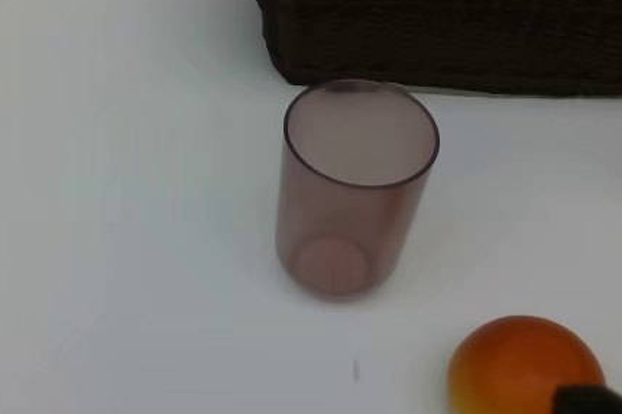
3D distance between the red-orange round fruit @ <508, 368> and the cup @ <359, 154>: 12.4 centimeters
grip width for the cup @ <359, 154>: 6.3 centimeters
est. length of the cup @ <359, 154>: 10.7 centimeters
